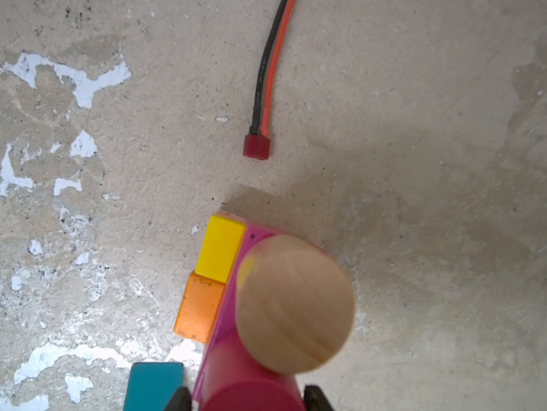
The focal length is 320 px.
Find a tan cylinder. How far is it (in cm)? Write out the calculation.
Pixel: (295, 288)
Edges: (236, 304), (354, 304)
Span in the image = 354 - 236 = 118 px
Actual span: about 2.9 cm
Depth = focal length * actual span / span in the image = 320 * 2.9 / 118 = 7.9 cm
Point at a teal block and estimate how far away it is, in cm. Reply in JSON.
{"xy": [157, 379], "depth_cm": 17.8}
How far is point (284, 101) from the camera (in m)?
0.178
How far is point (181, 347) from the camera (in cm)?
18.4
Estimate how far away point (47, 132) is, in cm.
17.7
